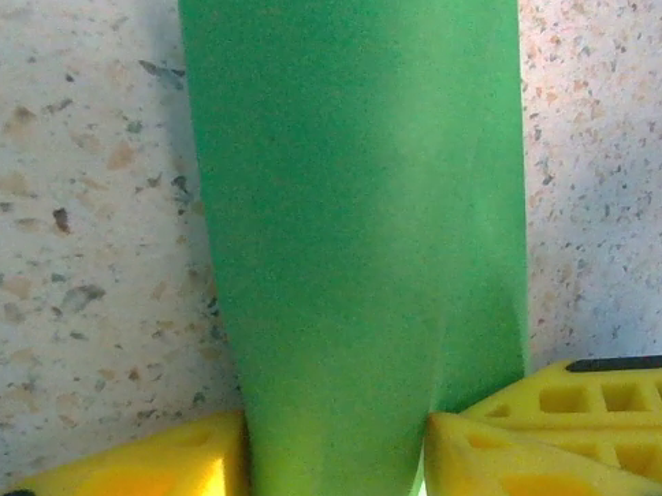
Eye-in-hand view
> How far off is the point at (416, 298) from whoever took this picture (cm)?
About 8.0 centimeters
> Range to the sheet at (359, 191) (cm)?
About 7.1 centimeters
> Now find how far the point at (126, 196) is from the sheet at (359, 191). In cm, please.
About 3.6 centimeters
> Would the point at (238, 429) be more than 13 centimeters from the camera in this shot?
Nope
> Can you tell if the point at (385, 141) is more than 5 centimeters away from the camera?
Yep
